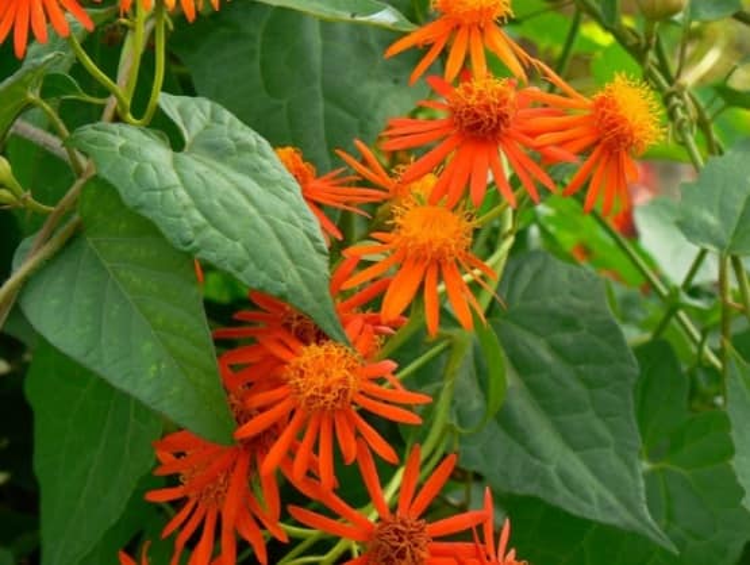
real distance the orange flower center located at (431, 231) to the thin stem located at (658, 289) (m)	0.156
distance from camera to the orange daisy-like flower located at (319, 398) (m)	0.424
the thin stem located at (658, 289) span across (m)	0.003
the flower center disc located at (323, 376) real width (m)	0.016
